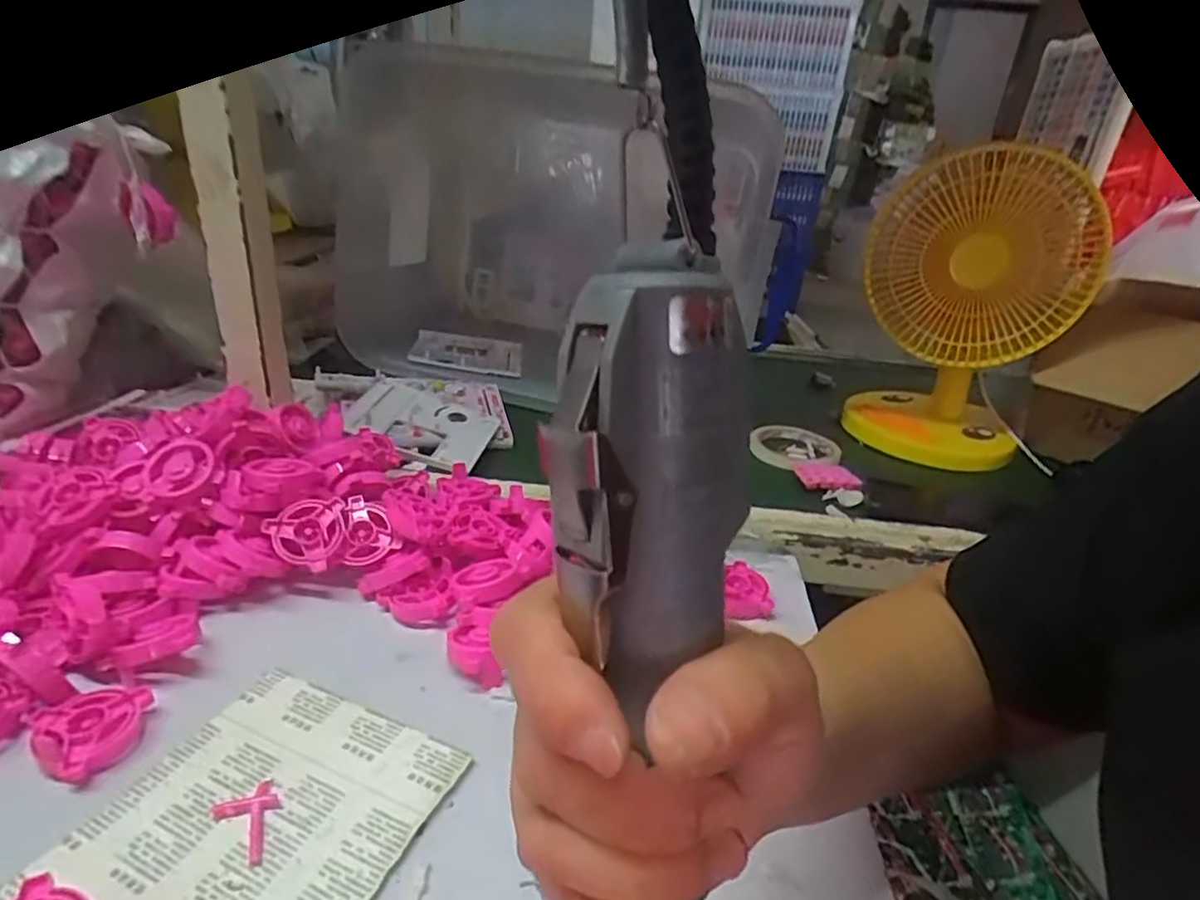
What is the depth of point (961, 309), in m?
0.681
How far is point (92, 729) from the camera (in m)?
0.357
